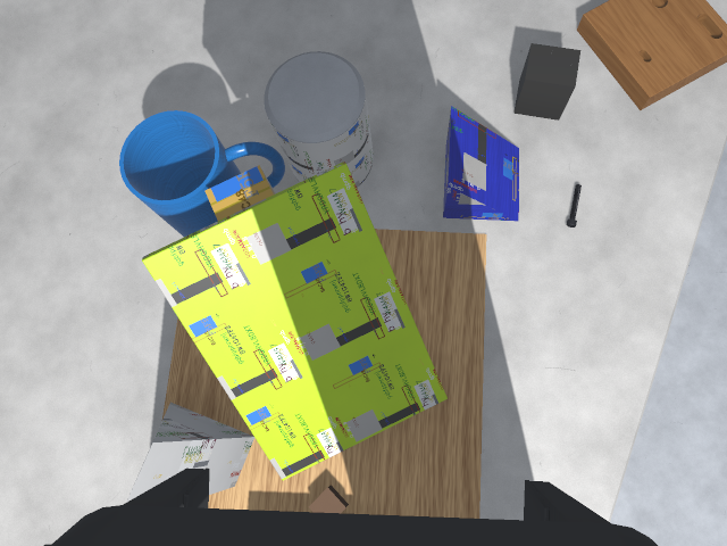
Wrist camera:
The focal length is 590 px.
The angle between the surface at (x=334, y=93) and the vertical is 90 degrees.
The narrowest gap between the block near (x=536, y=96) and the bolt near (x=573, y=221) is 0.064m.
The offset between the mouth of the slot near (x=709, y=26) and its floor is 0.011m.
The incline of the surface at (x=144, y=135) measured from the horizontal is 90 degrees.
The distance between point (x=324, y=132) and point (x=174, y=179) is 0.154m.
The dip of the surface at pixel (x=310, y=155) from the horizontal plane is 90 degrees.
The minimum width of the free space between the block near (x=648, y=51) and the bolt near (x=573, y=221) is 0.092m.
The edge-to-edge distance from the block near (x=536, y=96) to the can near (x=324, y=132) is 0.130m.
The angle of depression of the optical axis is 75 degrees.
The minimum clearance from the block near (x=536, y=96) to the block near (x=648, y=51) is 0.042m.
